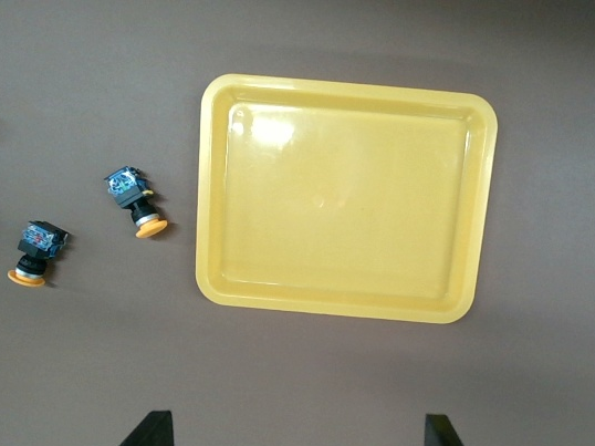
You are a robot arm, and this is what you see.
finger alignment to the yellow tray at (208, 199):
Left 12.8 centimetres, then up 9.9 centimetres
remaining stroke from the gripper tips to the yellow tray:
34.6 centimetres
